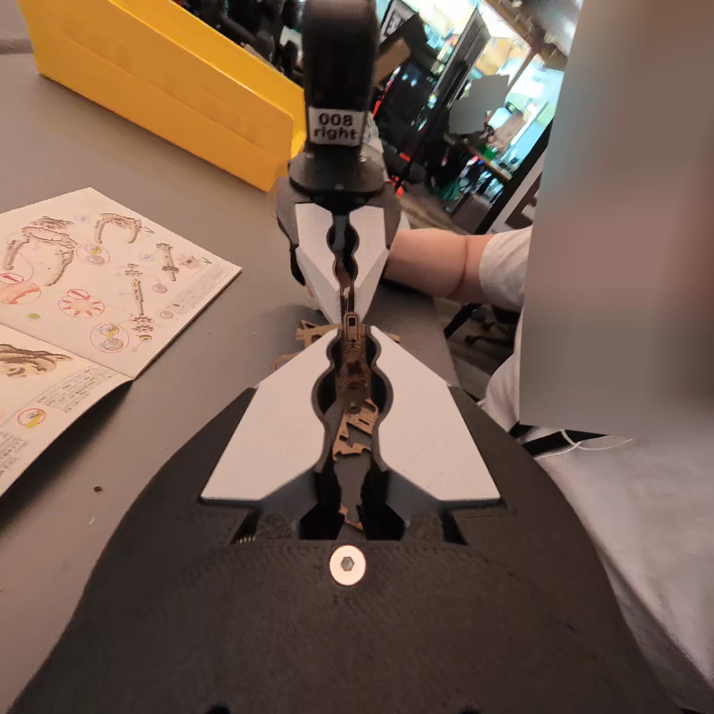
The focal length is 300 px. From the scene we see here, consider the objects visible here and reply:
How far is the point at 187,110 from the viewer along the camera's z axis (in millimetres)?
356

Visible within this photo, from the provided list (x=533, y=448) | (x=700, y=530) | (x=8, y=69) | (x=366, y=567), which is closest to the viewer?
(x=366, y=567)

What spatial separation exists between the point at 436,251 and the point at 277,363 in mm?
289

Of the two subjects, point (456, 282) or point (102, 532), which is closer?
point (102, 532)

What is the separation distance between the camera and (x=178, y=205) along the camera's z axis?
1.023 ft

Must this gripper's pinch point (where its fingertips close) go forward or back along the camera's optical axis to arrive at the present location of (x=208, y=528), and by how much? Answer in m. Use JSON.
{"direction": "back", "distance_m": 0.093}

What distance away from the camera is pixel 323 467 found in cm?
7.2

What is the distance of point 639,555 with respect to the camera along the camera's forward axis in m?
0.207

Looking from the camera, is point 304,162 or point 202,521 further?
point 304,162

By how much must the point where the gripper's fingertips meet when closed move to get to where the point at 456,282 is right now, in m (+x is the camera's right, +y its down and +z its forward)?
(0.150, -0.097, 0.298)

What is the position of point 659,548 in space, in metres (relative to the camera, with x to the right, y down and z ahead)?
(0.201, 0.128, 0.200)

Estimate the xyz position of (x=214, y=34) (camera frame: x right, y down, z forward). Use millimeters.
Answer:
(-213, -481, 447)

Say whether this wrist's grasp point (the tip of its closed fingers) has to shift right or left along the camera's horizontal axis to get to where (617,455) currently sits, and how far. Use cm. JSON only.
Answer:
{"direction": "right", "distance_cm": 20.9}

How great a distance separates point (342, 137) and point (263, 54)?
34.52 inches

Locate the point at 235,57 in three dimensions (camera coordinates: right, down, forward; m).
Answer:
(-0.188, -0.464, 0.465)

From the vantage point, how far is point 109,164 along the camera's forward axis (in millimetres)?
300

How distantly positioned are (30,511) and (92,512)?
22 millimetres

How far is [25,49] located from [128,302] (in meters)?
0.425

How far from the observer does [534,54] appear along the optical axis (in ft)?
16.110

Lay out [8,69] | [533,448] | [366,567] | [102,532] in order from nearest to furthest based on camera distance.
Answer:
[366,567], [102,532], [533,448], [8,69]

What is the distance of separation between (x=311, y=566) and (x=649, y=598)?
10.85 inches

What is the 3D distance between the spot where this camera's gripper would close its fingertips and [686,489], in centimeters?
24.8

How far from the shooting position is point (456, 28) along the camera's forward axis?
4.357 m

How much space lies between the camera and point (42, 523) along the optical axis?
0.427 ft

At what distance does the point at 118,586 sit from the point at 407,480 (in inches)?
2.20

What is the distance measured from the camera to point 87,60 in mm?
326

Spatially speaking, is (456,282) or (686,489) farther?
(456,282)
